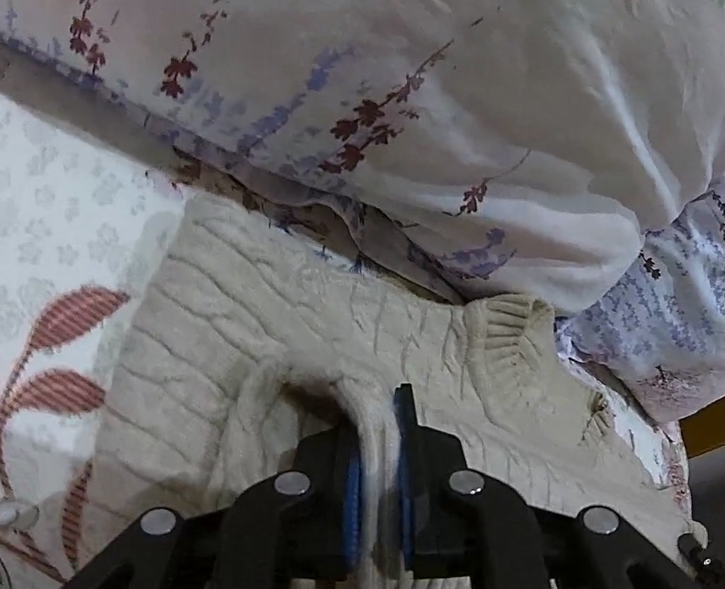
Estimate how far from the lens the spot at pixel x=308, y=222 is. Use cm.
Estimated at 19.0 centimetres.
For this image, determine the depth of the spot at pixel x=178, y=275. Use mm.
Somewhere near 113 millimetres.
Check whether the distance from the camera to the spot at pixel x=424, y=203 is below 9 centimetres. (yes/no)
No.
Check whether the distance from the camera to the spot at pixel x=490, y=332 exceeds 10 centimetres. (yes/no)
Yes.
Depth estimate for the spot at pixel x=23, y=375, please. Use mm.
Close to 89 millimetres.
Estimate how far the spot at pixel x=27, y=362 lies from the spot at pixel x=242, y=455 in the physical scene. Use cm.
Close to 6.4 centimetres.
